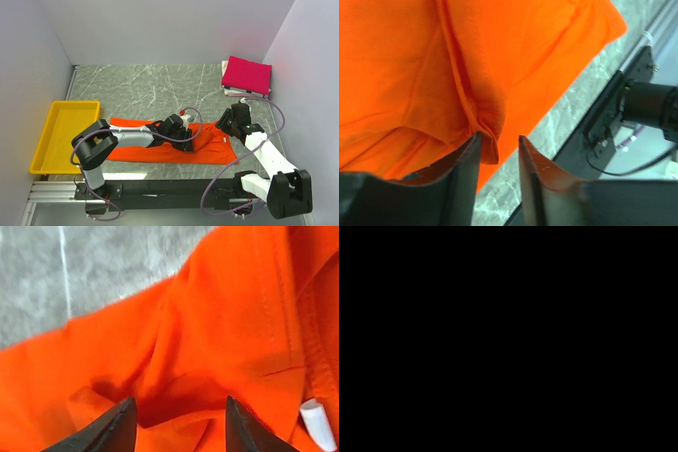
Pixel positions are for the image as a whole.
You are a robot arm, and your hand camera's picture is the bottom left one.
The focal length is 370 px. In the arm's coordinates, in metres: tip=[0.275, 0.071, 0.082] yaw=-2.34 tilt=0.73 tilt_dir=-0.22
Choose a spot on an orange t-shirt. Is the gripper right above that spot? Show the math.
Orange t-shirt: pixel (194, 326)
Where the gripper would land: (222, 375)
Offset right in the image ≈ -0.013 m
Offset up in the image ≈ 0.025 m
Image right, in the arm's axes = (cos(yaw), sin(yaw)) = (cos(-2.34), sin(-2.34)) = (-0.696, -0.718)
Image up, in the arm's axes = (-sin(yaw), cos(yaw)) = (0.718, -0.696)
Move = offset right × image right + offset up × image up = -0.013 × (-0.696, -0.718) + 0.025 × (0.718, -0.696) = (0.027, -0.008) m
New position = tip + move = (0.275, 0.071) + (0.027, -0.008) = (0.302, 0.063) m
Distance to move = √(0.027² + (-0.008)²) = 0.028 m
Lined up (within 0.02 m)? 0.028 ≥ 0.02, so no
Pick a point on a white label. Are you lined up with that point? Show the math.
White label: pixel (316, 424)
Where the gripper would land: (222, 375)
Offset right in the image ≈ 0.048 m
Offset up in the image ≈ -0.021 m
Image right, in the arm's axes = (cos(yaw), sin(yaw)) = (cos(-2.34), sin(-2.34)) = (-0.696, -0.718)
Image up, in the arm's axes = (-sin(yaw), cos(yaw)) = (0.718, -0.696)
Move = offset right × image right + offset up × image up = 0.048 × (-0.696, -0.718) + (-0.021) × (0.718, -0.696) = (-0.048, -0.020) m
New position = tip + move = (0.275, 0.071) + (-0.048, -0.020) = (0.227, 0.051) m
Distance to move = √((-0.048)² + (-0.020)²) = 0.052 m
Lined up (within 0.02 m)? 0.052 ≥ 0.02, so no
